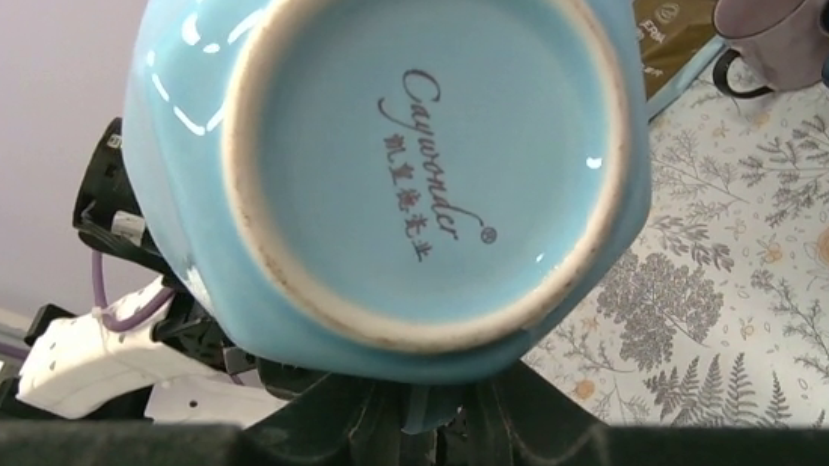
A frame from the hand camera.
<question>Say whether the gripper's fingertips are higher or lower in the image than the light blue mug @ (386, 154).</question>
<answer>lower</answer>
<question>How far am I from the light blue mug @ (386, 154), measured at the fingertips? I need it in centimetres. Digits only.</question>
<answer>6.6</answer>
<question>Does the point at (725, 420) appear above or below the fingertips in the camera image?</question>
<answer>below</answer>
